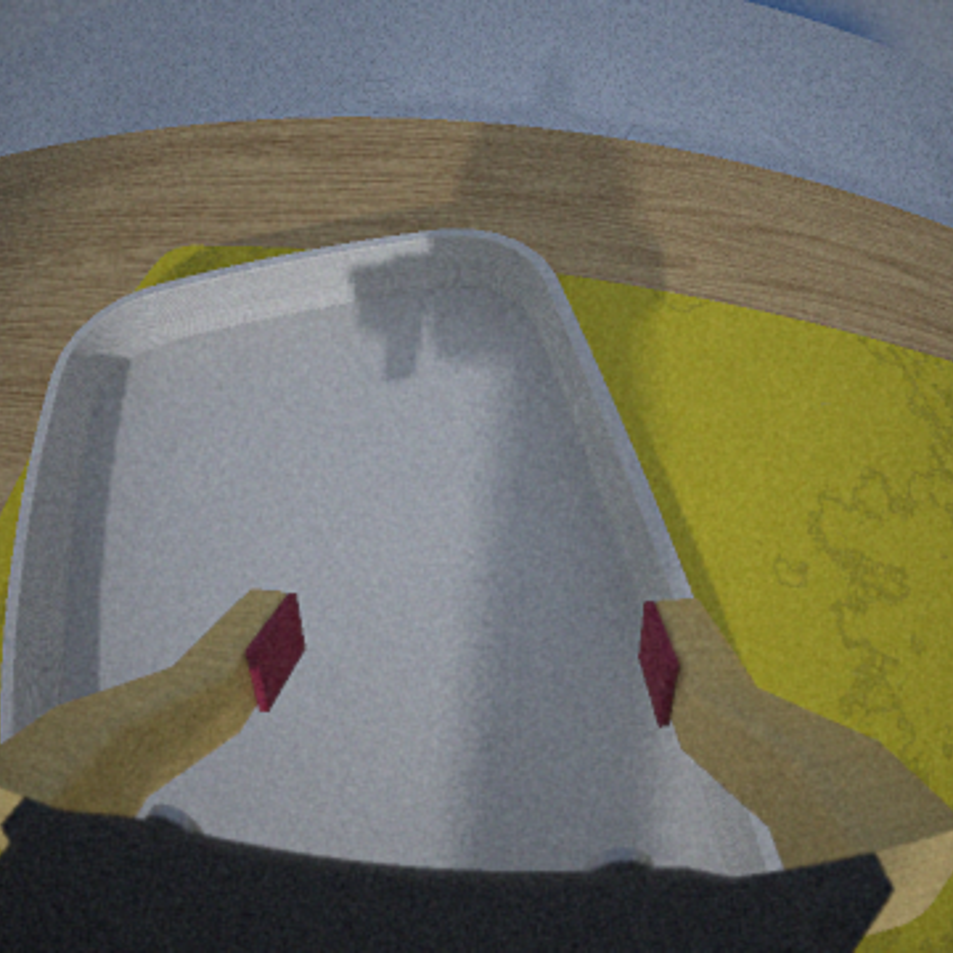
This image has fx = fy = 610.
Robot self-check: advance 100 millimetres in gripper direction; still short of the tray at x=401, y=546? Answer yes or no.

no

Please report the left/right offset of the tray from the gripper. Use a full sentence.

Seen from the wrist camera, the tray is offset from the fingertips by 27 millimetres left.

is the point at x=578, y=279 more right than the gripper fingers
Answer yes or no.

yes

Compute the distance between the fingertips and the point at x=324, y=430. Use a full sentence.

The gap from the gripper tips to the point at x=324, y=430 is around 116 millimetres.

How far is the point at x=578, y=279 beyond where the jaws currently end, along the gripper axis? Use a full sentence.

The approach depth from the fingertips to the point at x=578, y=279 is about 171 millimetres.

